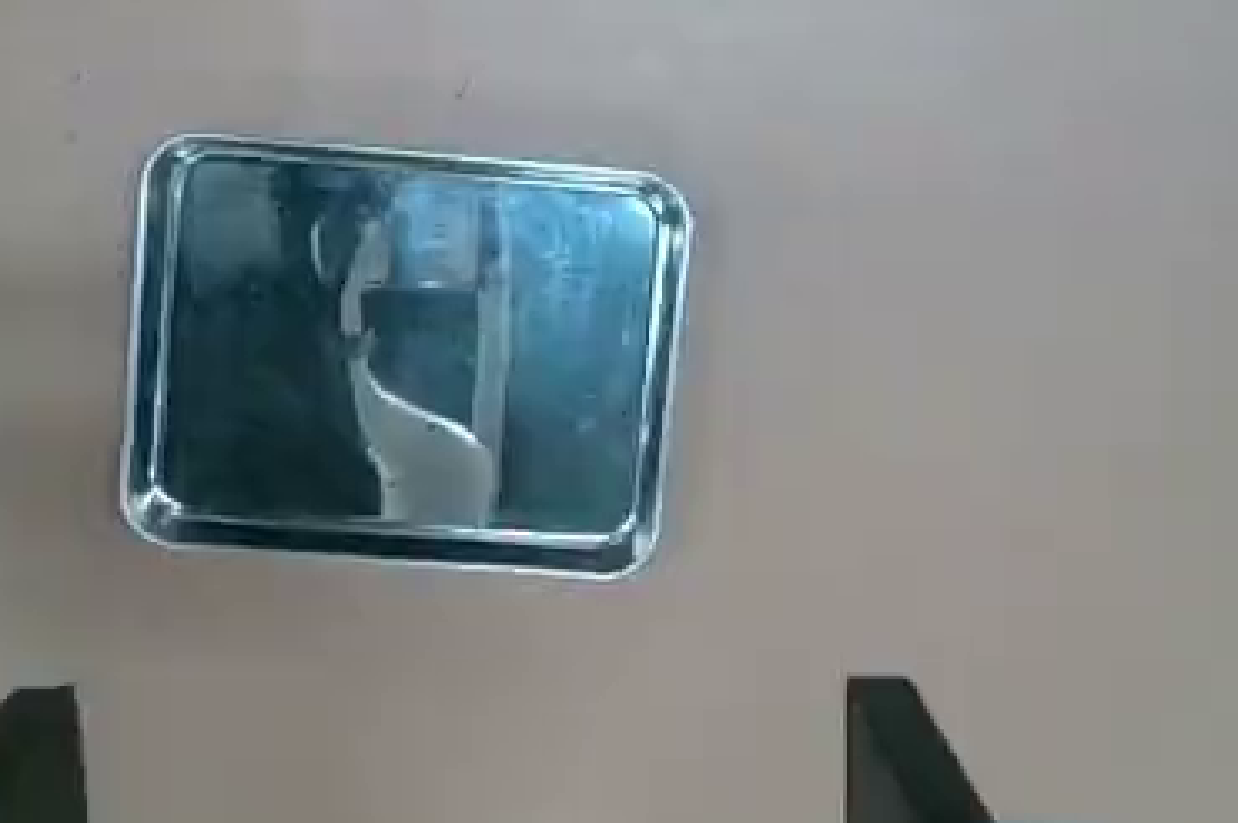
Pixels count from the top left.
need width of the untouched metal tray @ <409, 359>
Looks like 26.6 centimetres.
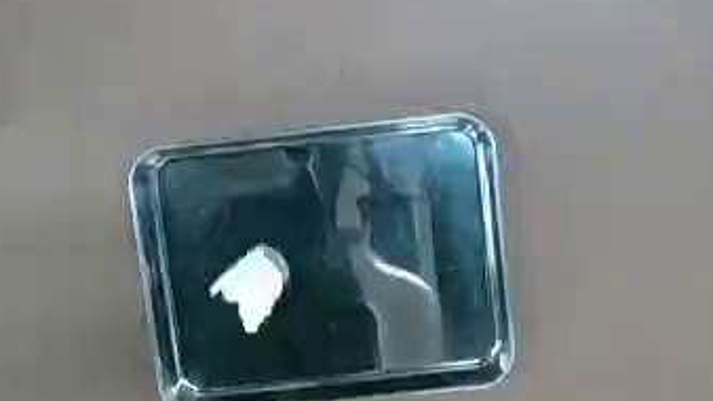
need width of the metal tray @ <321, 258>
Looks like 26.8 centimetres.
